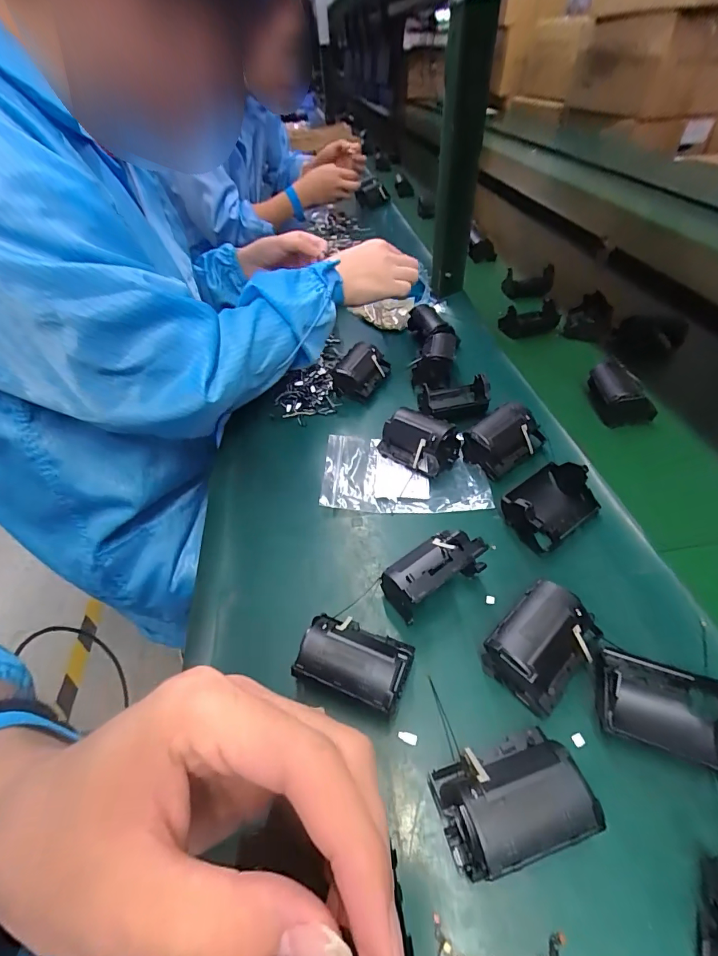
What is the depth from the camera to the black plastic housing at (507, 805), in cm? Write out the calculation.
Edges: (444, 835), (582, 773)
Real size across the line of sight ~ 7.7 cm
Size in the image = sqrt((582 - 444)**2 + (835 - 773)**2) = 151 px
Focal length ~ 420 px
Distance = focal length * real size / size in the image = 420 * 7.7 / 151 = 21.4 cm
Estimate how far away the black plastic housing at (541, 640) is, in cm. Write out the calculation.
Edges: (581, 603), (507, 689)
Real size across the line of sight ~ 7.2 cm
Size in the image = sqrt((581 - 507)**2 + (689 - 603)**2) = 113 px
Distance = focal length * real size / size in the image = 420 * 7.2 / 113 = 26.8 cm
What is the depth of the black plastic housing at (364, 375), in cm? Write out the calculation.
Edges: (378, 349), (342, 393)
Real size across the line of sight ~ 6.8 cm
Size in the image = sqrt((378 - 342)**2 + (393 - 349)**2) = 57 px
Distance = focal length * real size / size in the image = 420 * 6.8 / 57 = 50.1 cm
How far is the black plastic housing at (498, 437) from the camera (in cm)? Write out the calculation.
Edges: (464, 460), (531, 412)
Real size across the line of sight ~ 7.9 cm
Size in the image = sqrt((531 - 464)**2 + (460 - 412)**2) = 82 px
Distance = focal length * real size / size in the image = 420 * 7.9 / 82 = 40.5 cm
